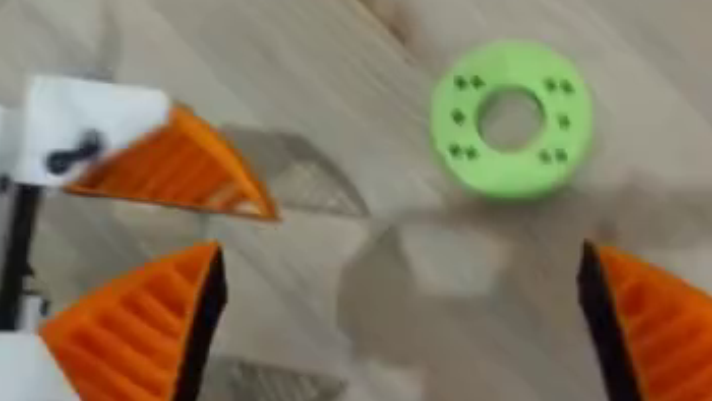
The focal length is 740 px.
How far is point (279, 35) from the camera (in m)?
0.441
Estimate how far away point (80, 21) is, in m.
0.454
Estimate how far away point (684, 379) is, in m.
0.179
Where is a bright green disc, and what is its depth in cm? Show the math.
Position in the image: (507, 66)
Opposite edges: (432, 120), (590, 120)
Span in pixels = 590 − 432 = 158 px
Real span ≈ 8.6 cm
Distance = focal length × real span ÷ span in pixels = 740 × 8.6 ÷ 158 = 40.3 cm
